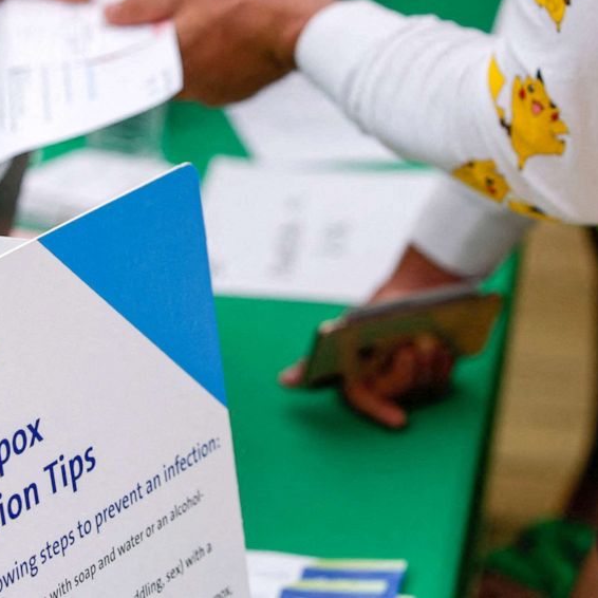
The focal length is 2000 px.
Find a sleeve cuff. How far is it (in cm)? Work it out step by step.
Location: (467, 230)
Endpoints: (417, 222), (519, 241)
Size in the image = √((519 - 417)² + (241 - 222)²) = 104 px
Real size ≈ 7.6 cm
Distance = focal length · real size / size in the image = 2000 · 7.6 / 104 = 146.2 cm
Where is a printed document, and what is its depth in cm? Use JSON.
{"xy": [40, 89], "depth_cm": 121.8}
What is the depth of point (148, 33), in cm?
131.8
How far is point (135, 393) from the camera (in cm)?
98.6
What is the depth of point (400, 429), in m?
1.38
